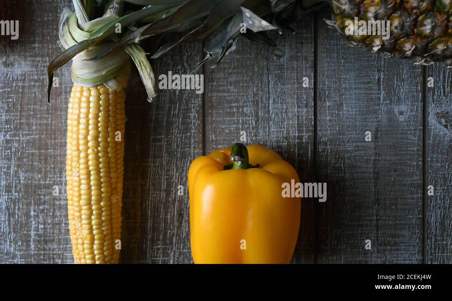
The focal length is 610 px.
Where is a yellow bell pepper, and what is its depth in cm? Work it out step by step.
Position in the image: (242, 207)
Opposite edges: (233, 145), (251, 262)
Size in the image = sqrt((251 - 233)**2 + (262 - 145)**2) = 118 px
Actual size ~ 9.4 cm
Depth = focal length * actual size / size in the image = 610 * 9.4 / 118 = 48.6 cm
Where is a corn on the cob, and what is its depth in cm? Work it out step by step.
Position in the image: (96, 172)
Opposite edges: (94, 263), (97, 86)
Size in the image = sqrt((97 - 94)**2 + (263 - 86)**2) = 177 px
Actual size ~ 14.6 cm
Depth = focal length * actual size / size in the image = 610 * 14.6 / 177 = 50.3 cm
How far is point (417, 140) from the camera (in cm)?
54.4
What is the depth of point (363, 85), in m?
0.54
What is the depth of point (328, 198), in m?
0.55
